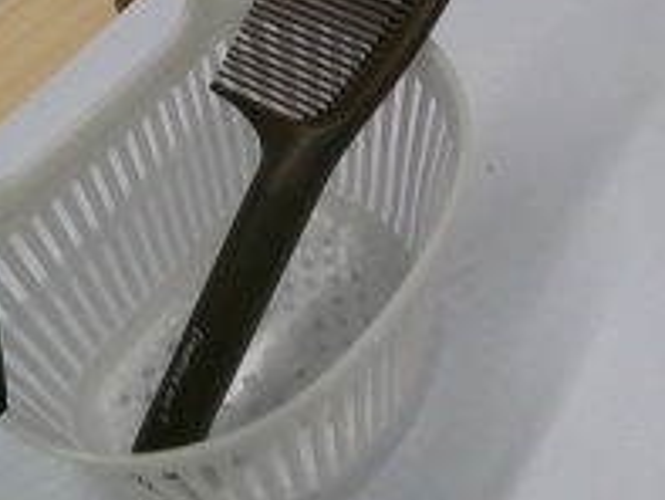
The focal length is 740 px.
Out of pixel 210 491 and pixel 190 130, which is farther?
pixel 190 130

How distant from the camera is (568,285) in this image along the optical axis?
259mm

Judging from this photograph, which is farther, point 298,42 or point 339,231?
point 339,231

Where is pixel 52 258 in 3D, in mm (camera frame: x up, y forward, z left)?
(-2, 190, 74)

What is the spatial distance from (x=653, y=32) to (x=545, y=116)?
73mm

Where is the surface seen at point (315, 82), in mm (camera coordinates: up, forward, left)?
(43, 191, 5)

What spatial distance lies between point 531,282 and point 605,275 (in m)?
0.026

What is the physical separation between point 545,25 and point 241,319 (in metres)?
0.219

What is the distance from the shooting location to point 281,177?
18.9cm

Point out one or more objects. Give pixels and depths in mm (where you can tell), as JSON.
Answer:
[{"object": "comb", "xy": [268, 214], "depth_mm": 190}, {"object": "basket", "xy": [386, 413]}]

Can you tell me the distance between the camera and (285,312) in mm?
251

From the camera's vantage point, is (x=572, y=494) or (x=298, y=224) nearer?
(x=298, y=224)

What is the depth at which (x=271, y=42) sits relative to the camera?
19.7cm

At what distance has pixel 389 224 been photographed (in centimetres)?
25.2

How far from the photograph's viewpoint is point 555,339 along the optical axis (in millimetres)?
248

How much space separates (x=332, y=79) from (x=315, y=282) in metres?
0.087

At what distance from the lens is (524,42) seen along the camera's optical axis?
1.075ft

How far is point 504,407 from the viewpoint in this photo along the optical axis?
0.235 metres
